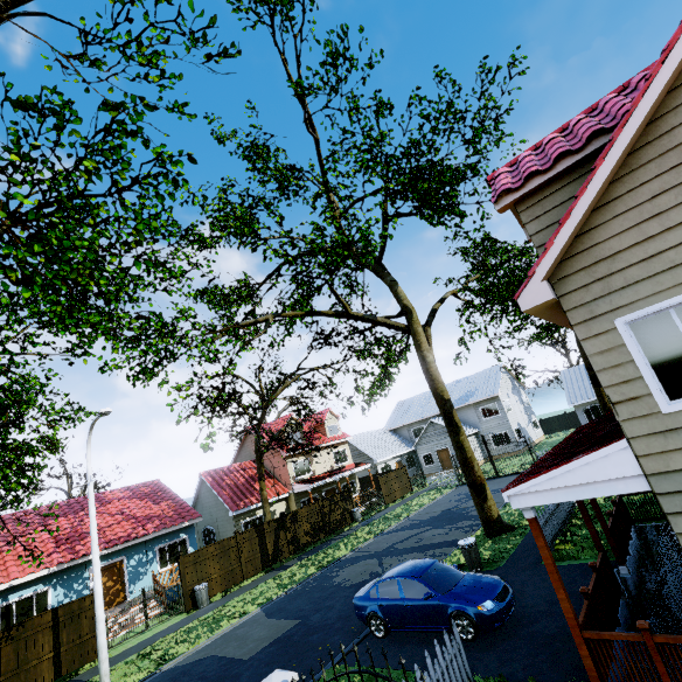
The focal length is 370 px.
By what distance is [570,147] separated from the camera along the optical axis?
611cm

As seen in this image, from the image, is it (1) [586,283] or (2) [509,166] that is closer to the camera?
(1) [586,283]

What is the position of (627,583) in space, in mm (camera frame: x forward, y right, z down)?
(8386, 6451, 5442)

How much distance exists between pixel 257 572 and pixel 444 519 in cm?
1116

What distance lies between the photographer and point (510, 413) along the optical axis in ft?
130

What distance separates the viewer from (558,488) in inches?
229

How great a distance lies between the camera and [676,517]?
16.0 ft

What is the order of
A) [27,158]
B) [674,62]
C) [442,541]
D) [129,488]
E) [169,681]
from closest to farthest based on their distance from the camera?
[27,158]
[674,62]
[169,681]
[442,541]
[129,488]

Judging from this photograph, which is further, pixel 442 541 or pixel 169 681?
pixel 442 541

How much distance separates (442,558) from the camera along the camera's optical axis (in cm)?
1552

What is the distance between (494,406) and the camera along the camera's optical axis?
130 ft

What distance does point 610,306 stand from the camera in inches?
214

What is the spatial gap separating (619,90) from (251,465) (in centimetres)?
3243

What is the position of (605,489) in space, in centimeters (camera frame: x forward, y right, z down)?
(542, 385, 216)

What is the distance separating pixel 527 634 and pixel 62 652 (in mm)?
17234

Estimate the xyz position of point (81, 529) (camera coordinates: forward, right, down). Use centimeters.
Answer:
(2140, -1468, 1066)

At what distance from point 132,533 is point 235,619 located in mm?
9852

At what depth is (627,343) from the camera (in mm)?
5283

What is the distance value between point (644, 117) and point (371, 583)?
1307 centimetres

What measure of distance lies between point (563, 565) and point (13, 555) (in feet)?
80.6

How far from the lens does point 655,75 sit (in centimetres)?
530

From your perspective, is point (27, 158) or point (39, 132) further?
point (39, 132)

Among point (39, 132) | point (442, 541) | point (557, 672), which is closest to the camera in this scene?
point (557, 672)
